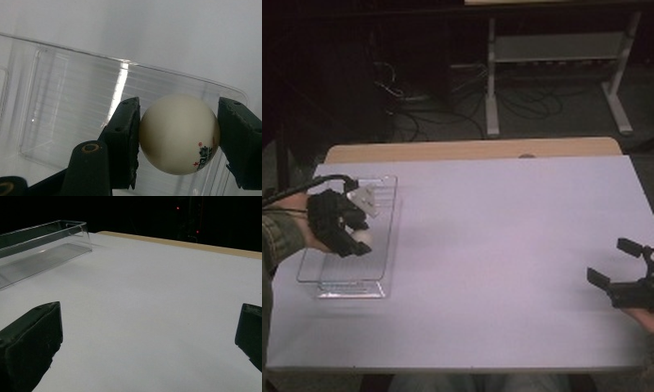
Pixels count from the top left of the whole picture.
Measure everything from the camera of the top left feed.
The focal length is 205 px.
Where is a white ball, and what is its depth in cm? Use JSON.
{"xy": [178, 134], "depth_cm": 7.6}
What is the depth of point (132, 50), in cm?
25.2
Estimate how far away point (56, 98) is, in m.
0.27
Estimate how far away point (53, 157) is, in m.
0.28
